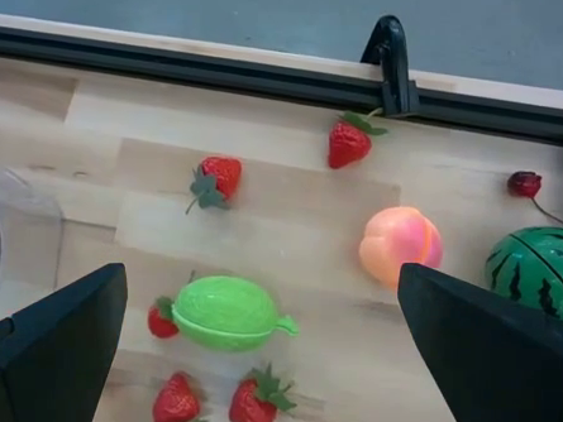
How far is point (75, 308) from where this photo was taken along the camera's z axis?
0.074 metres

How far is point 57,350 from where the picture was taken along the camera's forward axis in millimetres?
67

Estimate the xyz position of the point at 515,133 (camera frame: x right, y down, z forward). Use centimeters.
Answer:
(17.4, -5.8, 32.7)

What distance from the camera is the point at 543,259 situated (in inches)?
10.18

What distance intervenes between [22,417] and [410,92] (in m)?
0.303

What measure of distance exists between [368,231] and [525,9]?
1.351 m

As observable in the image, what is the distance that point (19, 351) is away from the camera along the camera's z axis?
0.057 metres

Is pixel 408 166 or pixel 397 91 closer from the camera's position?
pixel 397 91

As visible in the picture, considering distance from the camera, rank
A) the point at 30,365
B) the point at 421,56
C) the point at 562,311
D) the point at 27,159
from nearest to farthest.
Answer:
the point at 30,365 < the point at 562,311 < the point at 27,159 < the point at 421,56

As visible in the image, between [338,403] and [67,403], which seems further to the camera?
[338,403]

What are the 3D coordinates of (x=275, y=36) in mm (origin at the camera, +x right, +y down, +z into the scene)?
(-22, -541, 1276)

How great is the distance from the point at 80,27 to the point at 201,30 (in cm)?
103.0

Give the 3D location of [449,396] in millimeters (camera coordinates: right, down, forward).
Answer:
(36, 40, 93)

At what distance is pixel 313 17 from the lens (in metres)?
1.290

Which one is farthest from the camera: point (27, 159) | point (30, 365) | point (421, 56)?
point (421, 56)

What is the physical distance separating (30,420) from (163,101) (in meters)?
0.305

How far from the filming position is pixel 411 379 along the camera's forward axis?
29.6cm

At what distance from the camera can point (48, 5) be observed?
1301 millimetres

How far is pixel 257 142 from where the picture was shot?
32.7 cm

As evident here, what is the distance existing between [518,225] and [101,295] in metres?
0.313

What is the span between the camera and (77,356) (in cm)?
7.4

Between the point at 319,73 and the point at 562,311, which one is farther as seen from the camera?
the point at 319,73

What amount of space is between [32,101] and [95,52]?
0.070 metres
